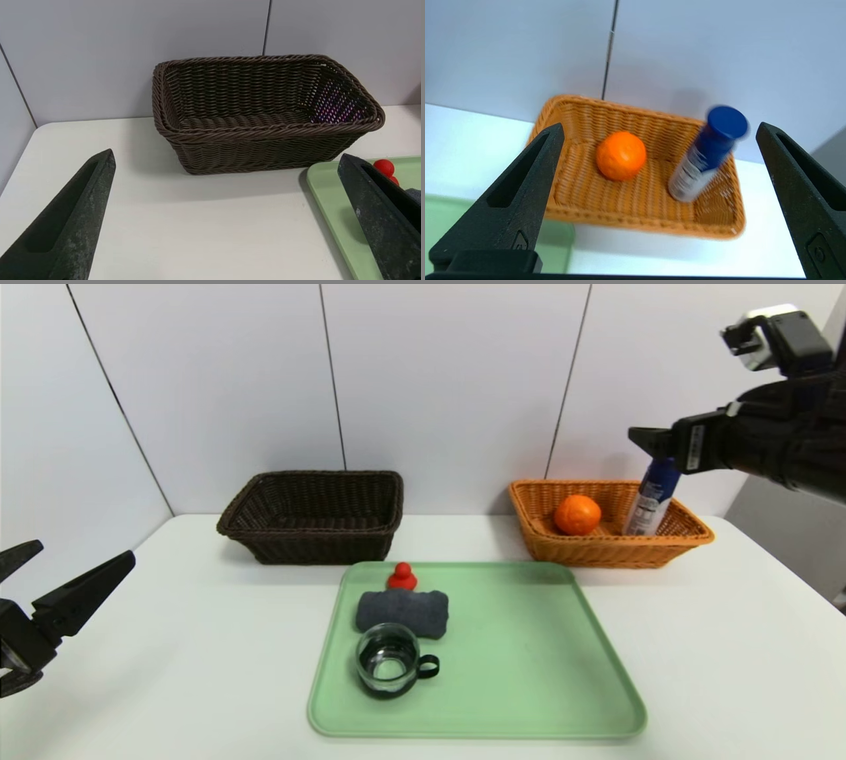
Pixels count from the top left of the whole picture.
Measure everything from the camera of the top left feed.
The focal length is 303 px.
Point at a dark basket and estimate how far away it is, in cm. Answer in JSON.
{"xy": [264, 113], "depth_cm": 54.1}
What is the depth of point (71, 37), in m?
0.446
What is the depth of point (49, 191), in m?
0.419
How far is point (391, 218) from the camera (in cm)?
8.7
